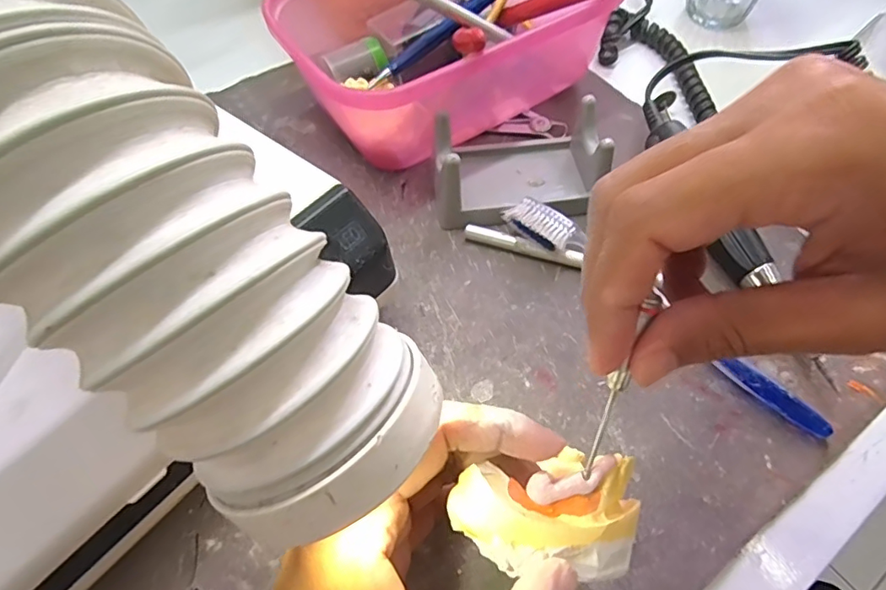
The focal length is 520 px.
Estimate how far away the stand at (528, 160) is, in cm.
29.5
